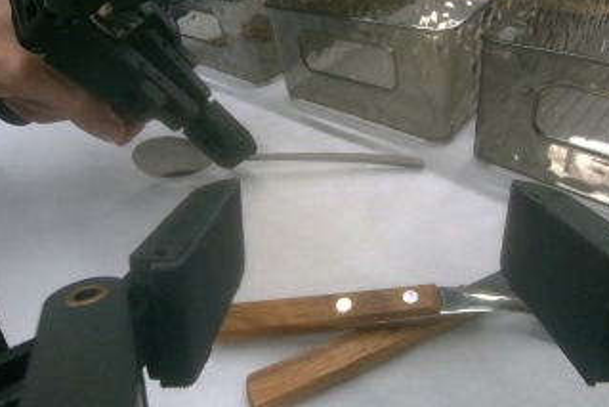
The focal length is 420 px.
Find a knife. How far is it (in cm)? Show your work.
Position in the image: (264, 318)
Endpoints: (368, 291), (372, 325)
Size in the image = √((372 − 368)² + (325 − 291)²) = 34 px
True size ≈ 1.3 cm
Distance from the camera = focal length × true size / size in the image = 420 × 1.3 / 34 = 16.1 cm
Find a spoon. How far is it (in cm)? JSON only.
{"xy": [168, 157], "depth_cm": 25.3}
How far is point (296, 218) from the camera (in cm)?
23.8
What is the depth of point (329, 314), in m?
0.17
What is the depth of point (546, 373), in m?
0.16
